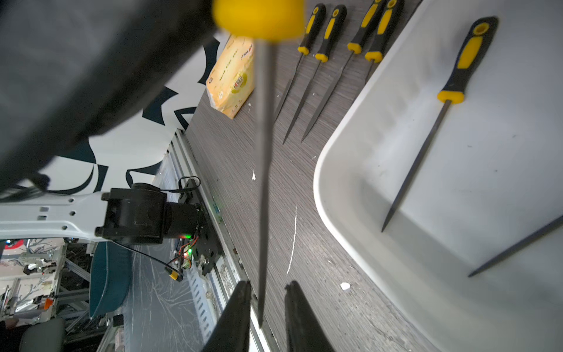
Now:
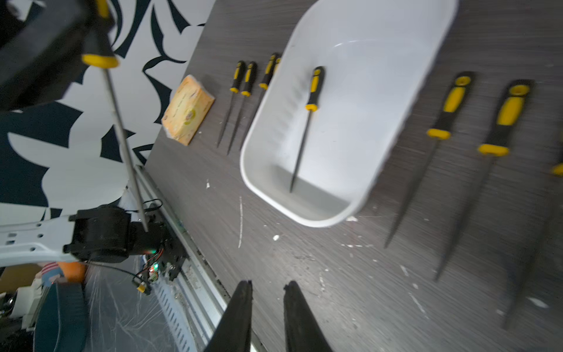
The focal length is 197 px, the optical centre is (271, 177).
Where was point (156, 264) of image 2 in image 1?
[190, 249]
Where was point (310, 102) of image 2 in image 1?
[451, 87]
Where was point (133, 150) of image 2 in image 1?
[175, 112]
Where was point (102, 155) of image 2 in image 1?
[144, 115]
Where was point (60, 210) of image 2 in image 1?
[106, 168]
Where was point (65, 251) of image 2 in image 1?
[97, 234]
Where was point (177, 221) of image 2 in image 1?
[215, 206]
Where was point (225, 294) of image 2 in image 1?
[263, 319]
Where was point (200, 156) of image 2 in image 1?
[247, 136]
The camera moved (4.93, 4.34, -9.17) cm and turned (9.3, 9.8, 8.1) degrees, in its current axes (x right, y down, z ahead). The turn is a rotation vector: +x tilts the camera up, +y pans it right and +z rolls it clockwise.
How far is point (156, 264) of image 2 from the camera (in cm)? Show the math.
Match in image 1: (190, 249)
Lens distortion: small, but non-square pixels can throw off triangulation
Depth by eye ≈ 42.5 cm
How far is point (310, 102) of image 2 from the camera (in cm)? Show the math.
Match in image 1: (451, 87)
Lens distortion: small
With the camera's turn undone = (451, 87) rotated by (-9.3, -9.8, -8.1) degrees = (380, 113)
Shift in x = 380 - 310 = 70 px
Pixels from centre = 380 - 271 = 109 px
Depth = (focal length * move right - pixels from centre * move ahead) / shift = (197 * 4.93 - 109 * (-9.17)) / 70 = (971.21 - (-999.53)) / 70 = 1970.74 / 70 = 28.2 cm
